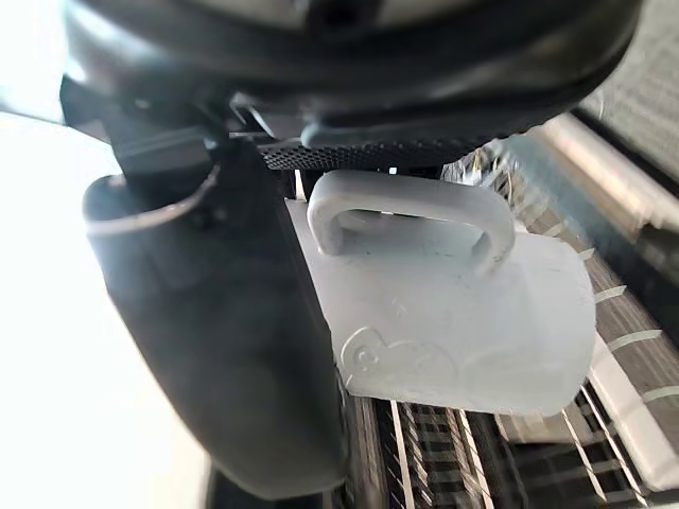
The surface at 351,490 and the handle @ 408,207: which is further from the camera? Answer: The surface at 351,490.
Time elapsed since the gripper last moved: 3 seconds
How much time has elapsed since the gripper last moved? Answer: The gripper last moved 3 seconds ago.
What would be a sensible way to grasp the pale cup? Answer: Grip it securely by its handle.
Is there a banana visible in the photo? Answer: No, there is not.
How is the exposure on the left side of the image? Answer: The left side is heavily overexposed and appears almost entirely white.
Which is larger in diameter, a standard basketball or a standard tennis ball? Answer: A standard basketball is larger in diameter than a standard tennis ball.
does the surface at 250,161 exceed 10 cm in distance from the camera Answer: no
